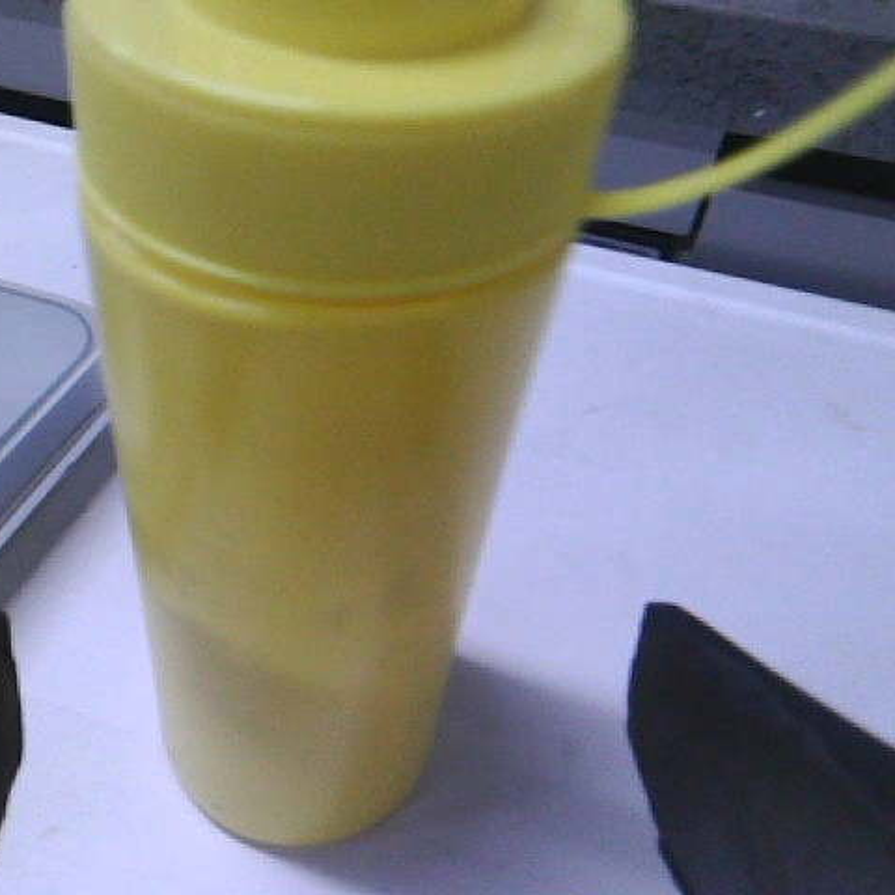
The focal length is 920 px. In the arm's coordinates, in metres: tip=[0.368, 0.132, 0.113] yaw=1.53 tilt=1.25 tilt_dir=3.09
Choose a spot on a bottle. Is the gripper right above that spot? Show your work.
Bottle: at (336, 191)
Spot straight below the gripper: below the image
Offset right in the image ≈ 0.000 m
Offset up in the image ≈ 0.011 m
Image right, in the arm's axes = (cos(yaw), sin(yaw)) = (cos(1.53), sin(1.53)) = (0.041, 0.999)
Image up, in the arm's axes = (-sin(yaw), cos(yaw)) = (-0.999, 0.041)
Move = offset right × image right + offset up × image up = 0.000 × (0.041, 0.999) + 0.011 × (-0.999, 0.041) = (-0.011, 0.000) m
Target = tip + move = (0.368, 0.132) + (-0.011, 0.000) = (0.357, 0.132) m
Length of the move = √((-0.011)² + 0.000²) = 0.011 m
Lined up (within 0.02 m)? 0.011 < 0.02, so yes
